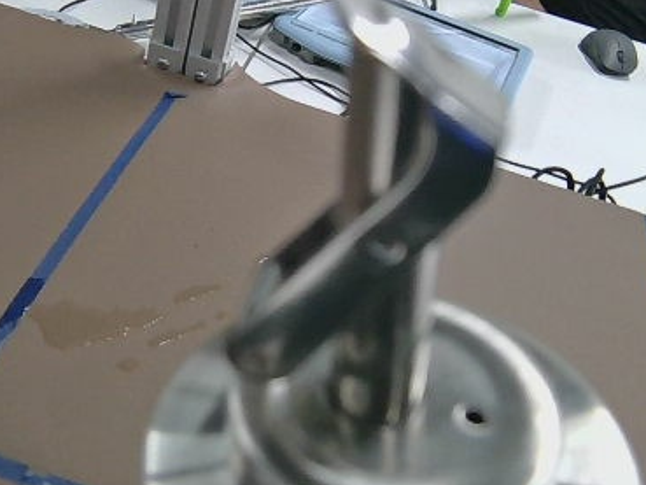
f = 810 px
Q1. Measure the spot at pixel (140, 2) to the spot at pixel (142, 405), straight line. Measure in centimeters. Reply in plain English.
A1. A string stretched from the spot at pixel (140, 2) to the spot at pixel (142, 405) would measure 69.7 cm.

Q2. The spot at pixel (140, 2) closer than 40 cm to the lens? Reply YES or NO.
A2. NO.

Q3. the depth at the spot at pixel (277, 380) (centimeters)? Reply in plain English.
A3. The z-distance from the camera to the spot at pixel (277, 380) is 15.4 cm.

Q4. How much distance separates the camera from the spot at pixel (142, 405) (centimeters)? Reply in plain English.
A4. In camera coordinates, the spot at pixel (142, 405) has a depth of 41.1 cm.

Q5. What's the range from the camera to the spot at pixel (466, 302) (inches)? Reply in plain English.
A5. The estimated depth of the spot at pixel (466, 302) from the camera is 21.4 in.

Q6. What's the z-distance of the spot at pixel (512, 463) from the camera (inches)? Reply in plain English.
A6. In this image, the depth of the spot at pixel (512, 463) is roughly 6.0 in.

